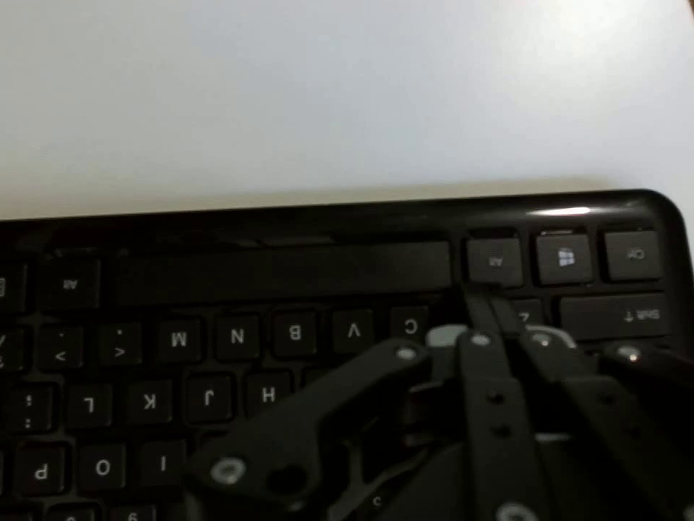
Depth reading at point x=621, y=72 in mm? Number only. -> 197
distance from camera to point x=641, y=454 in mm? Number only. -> 79
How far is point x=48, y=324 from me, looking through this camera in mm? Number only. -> 178
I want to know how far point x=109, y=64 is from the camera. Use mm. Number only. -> 205
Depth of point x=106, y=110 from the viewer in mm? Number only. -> 203
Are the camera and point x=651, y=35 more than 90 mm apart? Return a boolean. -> True
